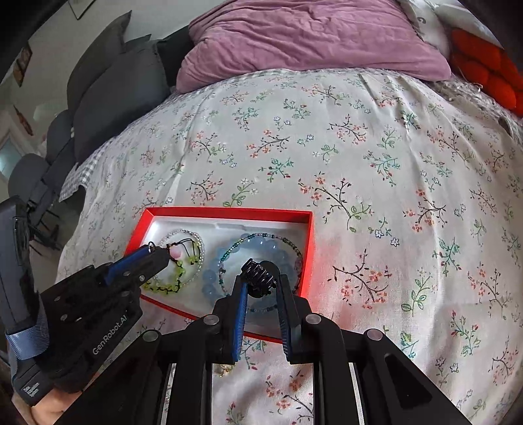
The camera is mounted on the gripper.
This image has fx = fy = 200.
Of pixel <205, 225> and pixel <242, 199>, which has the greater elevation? pixel <205, 225>
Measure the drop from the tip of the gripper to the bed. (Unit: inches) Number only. 2
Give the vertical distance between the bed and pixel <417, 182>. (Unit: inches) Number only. 0
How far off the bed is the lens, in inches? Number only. 7
